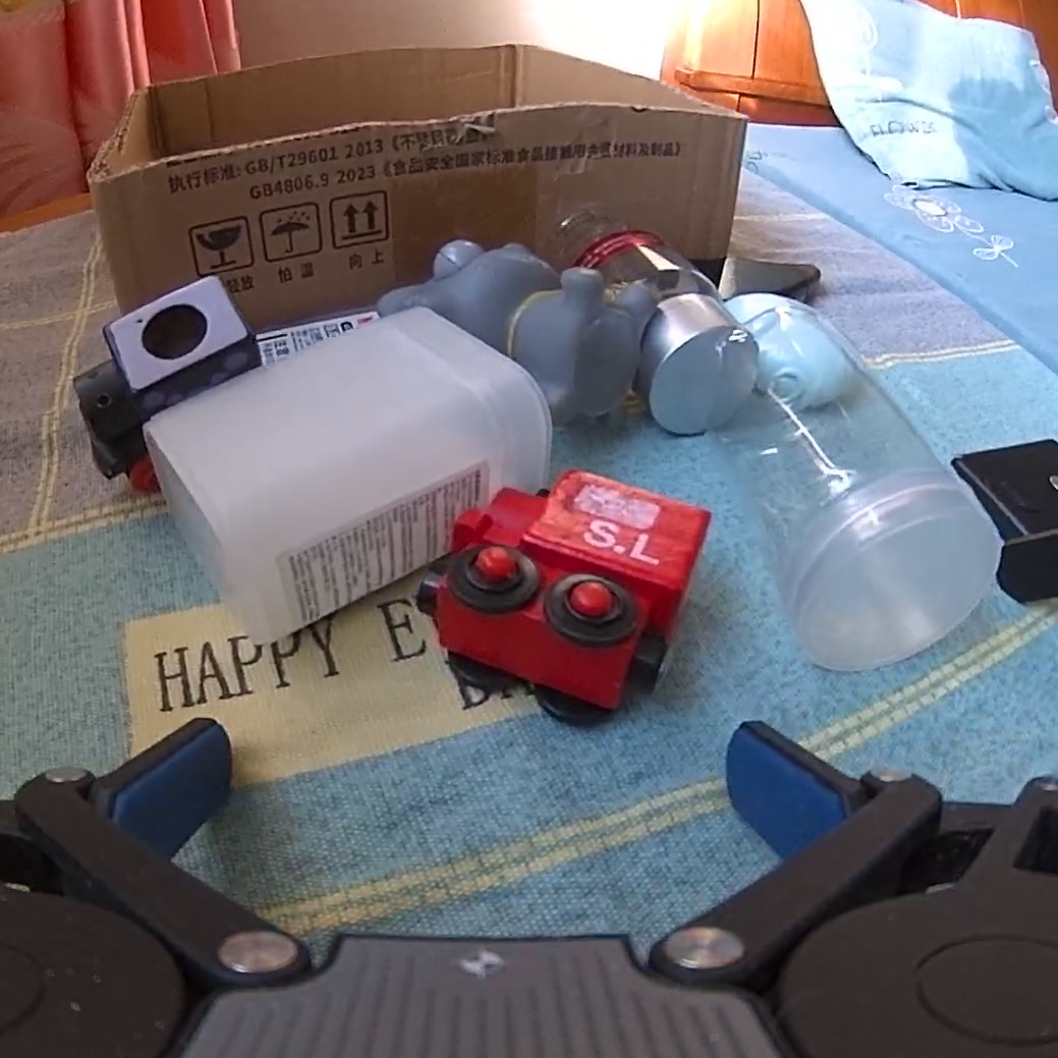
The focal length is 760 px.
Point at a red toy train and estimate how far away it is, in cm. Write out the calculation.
Location: (559, 593)
Endpoints: (450, 555), (673, 627)
Size in the image = sqrt((673 - 450)^2 + (627 - 555)^2) = 234 px
Physical size: about 4.8 cm
Depth = focal length * physical size / size in the image = 760 * 4.8 / 234 = 15.6 cm
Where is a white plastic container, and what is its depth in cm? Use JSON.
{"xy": [316, 478], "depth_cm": 15.5}
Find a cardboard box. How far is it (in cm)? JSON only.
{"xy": [316, 183], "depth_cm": 22.6}
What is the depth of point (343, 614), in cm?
17.6
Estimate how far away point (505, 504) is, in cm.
17.0
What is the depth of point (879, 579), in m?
0.146
